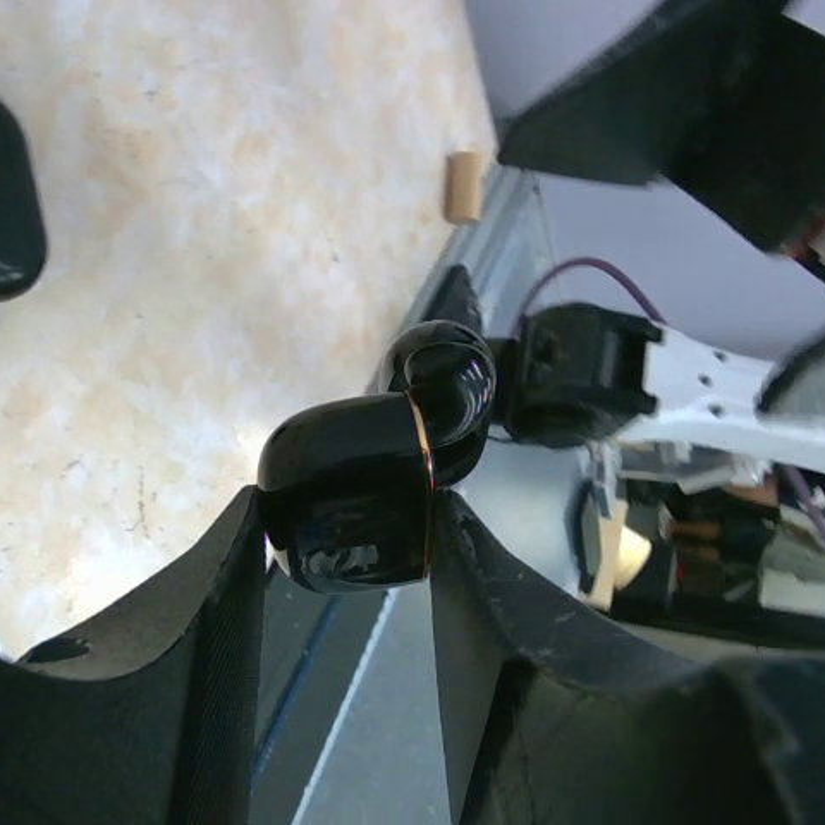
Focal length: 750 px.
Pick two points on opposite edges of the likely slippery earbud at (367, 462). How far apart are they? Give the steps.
Physical size ≈ 5.5 cm
Edge pixels: (309, 589), (432, 322)
Size in the image = √((432 − 309)² + (589 − 322)²) = 294 px
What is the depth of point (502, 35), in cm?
63.1
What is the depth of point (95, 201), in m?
0.290
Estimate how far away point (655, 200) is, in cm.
70.6
